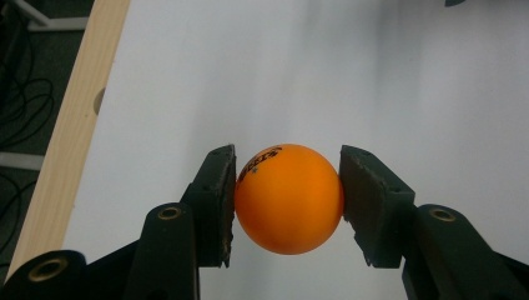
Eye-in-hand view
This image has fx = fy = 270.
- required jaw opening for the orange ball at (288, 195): 0.034 m.
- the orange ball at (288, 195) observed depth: 0.077 m.
